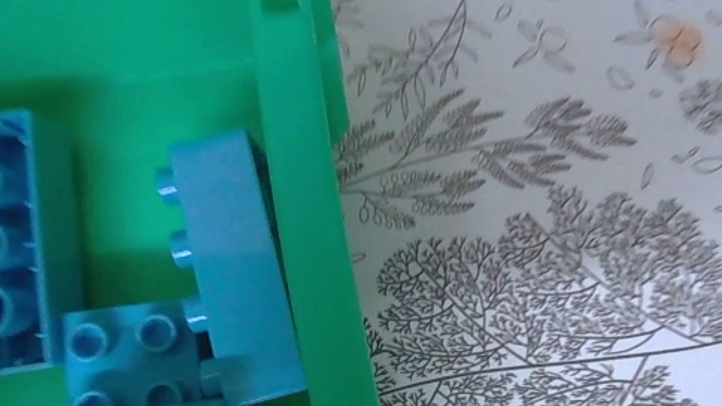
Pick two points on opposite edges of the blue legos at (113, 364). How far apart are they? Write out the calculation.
True span ≈ 3.2 cm
Edge pixels: (66, 371), (199, 352)
Span in pixels = √((199 - 66)² + (371 - 352)²) = 134 px
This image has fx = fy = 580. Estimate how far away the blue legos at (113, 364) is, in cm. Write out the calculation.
Distance from the camera = focal length · true span / span in pixels = 580 · 3.2 / 134 = 13.9 cm
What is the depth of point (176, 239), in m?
0.14
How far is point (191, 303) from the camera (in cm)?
13.7
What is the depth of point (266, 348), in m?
0.13
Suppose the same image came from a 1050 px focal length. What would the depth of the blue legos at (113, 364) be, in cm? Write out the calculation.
Distance from the camera = focal length · true span / span in pixels = 1050 · 3.2 / 134 = 25.1 cm
